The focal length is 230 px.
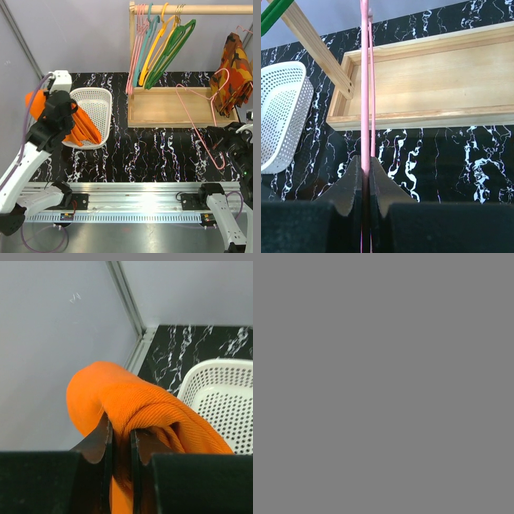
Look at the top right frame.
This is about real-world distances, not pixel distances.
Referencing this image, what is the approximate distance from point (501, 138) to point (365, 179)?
449 mm

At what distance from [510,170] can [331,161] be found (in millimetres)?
395

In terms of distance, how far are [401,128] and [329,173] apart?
209 mm

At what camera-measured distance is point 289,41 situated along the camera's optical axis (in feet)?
2.98

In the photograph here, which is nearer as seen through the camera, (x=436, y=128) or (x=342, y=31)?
(x=436, y=128)

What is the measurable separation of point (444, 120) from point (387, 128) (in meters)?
0.14

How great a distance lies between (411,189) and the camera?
1.605 ft

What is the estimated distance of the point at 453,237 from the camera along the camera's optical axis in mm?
31

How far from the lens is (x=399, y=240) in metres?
0.03

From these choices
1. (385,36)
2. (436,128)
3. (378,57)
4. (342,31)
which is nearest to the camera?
(436,128)

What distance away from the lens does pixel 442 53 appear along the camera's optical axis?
2.054 ft

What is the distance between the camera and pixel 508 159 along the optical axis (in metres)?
0.46

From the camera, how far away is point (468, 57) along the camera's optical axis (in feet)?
1.95

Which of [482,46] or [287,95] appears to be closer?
[482,46]

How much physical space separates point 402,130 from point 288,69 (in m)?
0.43

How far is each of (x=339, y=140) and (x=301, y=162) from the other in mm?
124

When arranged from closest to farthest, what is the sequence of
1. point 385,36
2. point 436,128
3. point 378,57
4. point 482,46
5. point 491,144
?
point 491,144 < point 436,128 < point 482,46 < point 378,57 < point 385,36

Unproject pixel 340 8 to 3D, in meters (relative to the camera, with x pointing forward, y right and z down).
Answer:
(0.756, -0.154, -0.386)

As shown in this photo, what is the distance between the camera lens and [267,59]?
91.2cm

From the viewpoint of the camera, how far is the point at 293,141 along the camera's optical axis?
605 millimetres

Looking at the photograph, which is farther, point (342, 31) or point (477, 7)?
point (342, 31)

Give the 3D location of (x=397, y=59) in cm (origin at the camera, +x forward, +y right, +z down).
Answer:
(66.6, 2.8, -18.8)

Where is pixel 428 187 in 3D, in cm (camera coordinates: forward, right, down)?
(48.1, 8.3, 12.4)
